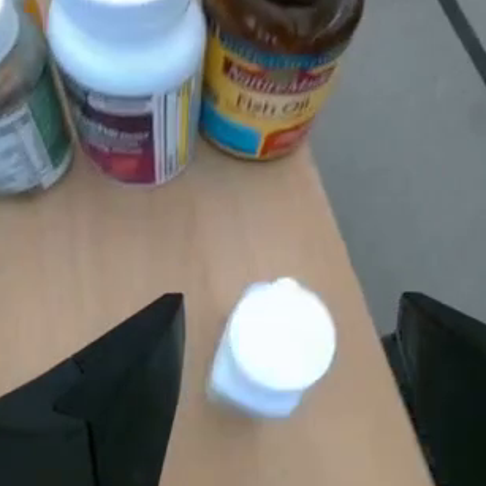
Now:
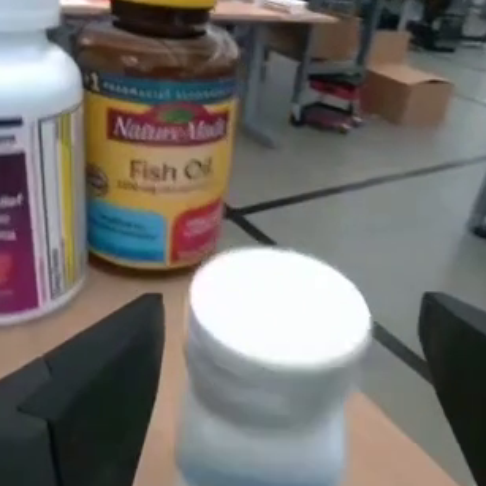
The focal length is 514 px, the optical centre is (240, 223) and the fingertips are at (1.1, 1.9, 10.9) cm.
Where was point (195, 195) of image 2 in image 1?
[288, 120]
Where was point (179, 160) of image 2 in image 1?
[280, 101]
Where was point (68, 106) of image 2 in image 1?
[190, 74]
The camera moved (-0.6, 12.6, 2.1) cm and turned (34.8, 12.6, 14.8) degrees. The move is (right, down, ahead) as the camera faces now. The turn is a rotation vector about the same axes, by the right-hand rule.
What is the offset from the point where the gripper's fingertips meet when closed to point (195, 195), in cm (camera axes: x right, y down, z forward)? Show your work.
Match in image 1: (288, 120)
Lens distortion: small
With the camera's turn undone = (288, 120) rotated by (-34.8, -12.6, -14.8) degrees = (185, 450)
Parallax in y = 450 − 195 = 255 px
Pixels from centre = 450 − 223 = 227 px
Depth = (focal length × move down − pixels from centre × move ahead) / parallax = (514 × 12.6 − 227 × 2.1) / 255 = (6476.4 − 476.7) / 255 = 5999.7 / 255 = 23.5 cm
Right of the camera = (x − centre x) × depth / focal length = (195 − 240) × 23.5 / 514 = -2.1 cm
Down from the camera = (y − centre y) × depth / focal length = (195 − 223) × 23.5 / 514 = -1.3 cm
Offset = (right, down, depth) − fingertips = (-2.1, -1.3, 23.5) − (1.1, 1.9, 10.9) = (-3.2, -3.2, 12.6) cm
Between the fingers? no
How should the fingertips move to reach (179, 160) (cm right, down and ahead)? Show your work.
Match in image 1: (280, 101)
Lens distortion: small
With the camera's turn undone = (280, 101) rotated by (-34.8, -12.6, -14.8) degrees = (172, 432)
Parallax in y = 432 − 160 = 272 px
Pixels from centre = 432 − 223 = 209 px
Depth = (focal length × move down − pixels from centre × move ahead) / parallax = (514 × 12.6 − 209 × 2.1) / 272 = (6476.4 − 438.9) / 272 = 6037.5 / 272 = 22.2 cm
Right of the camera = (x − centre x) × depth / focal length = (179 − 240) × 22.2 / 514 = -2.6 cm
Down from the camera = (y − centre y) × depth / focal length = (160 − 223) × 22.2 / 514 = -2.7 cm
Offset = (right, down, depth) − fingertips = (-2.6, -2.7, 22.2) − (1.1, 1.9, 10.9) = (-3.7, -4.6, 11.3) cm
Between the fingers? no
